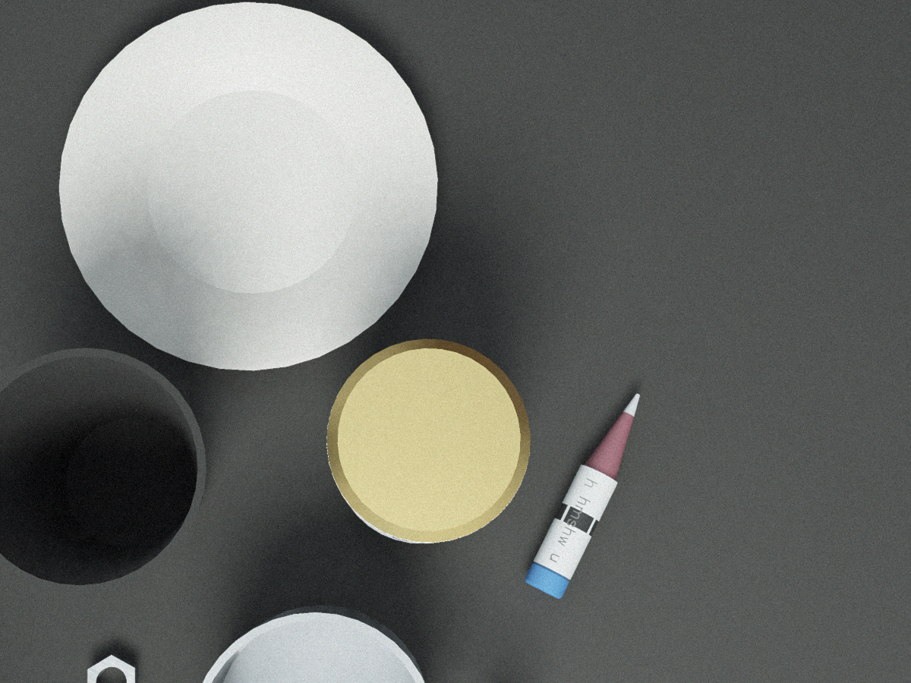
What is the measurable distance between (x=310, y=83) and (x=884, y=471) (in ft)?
0.991

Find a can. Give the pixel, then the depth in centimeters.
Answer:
(428, 441), 56.6 centimeters

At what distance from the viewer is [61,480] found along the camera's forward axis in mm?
657

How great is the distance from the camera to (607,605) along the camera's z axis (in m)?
0.671

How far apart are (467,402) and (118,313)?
175 millimetres

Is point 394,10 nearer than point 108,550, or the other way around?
point 108,550

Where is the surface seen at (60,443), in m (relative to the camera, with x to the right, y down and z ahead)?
(-0.162, 0.042, 0.643)

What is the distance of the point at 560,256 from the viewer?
27.16 inches

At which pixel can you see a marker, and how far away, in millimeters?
(581, 510), 658 millimeters

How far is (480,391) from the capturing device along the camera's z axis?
570 mm

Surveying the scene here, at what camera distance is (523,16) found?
703mm

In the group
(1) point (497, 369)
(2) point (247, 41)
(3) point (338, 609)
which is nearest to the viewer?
(1) point (497, 369)

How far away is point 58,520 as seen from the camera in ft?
2.093

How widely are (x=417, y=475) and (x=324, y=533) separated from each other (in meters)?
0.118

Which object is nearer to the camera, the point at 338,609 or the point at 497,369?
the point at 497,369

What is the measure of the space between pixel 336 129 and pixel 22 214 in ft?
0.462

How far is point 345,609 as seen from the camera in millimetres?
648

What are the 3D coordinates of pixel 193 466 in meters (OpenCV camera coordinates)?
(-0.111, 0.053, 0.666)

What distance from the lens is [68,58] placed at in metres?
0.691
